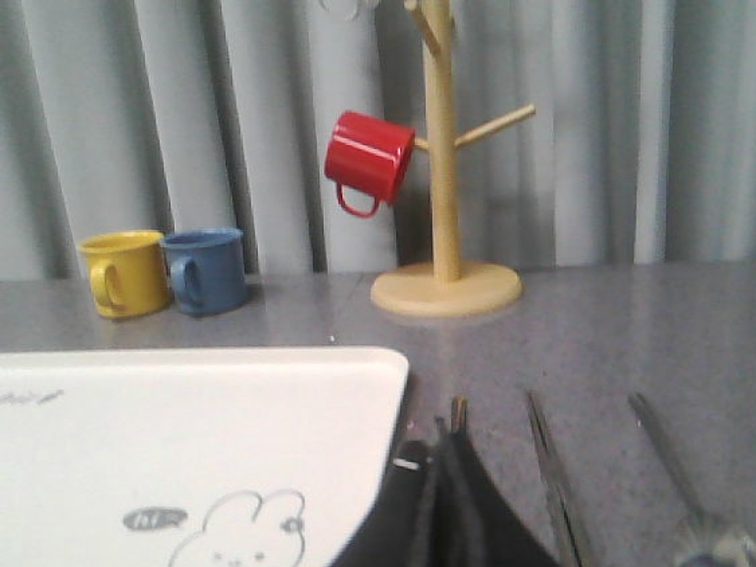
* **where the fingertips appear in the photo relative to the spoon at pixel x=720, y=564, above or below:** above
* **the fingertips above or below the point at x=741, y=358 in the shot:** below
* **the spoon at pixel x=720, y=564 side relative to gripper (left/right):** right
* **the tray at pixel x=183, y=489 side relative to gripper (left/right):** left
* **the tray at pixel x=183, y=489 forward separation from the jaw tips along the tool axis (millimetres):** 194
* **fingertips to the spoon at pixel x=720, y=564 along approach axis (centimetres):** 12.7
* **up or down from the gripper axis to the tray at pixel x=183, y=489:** down
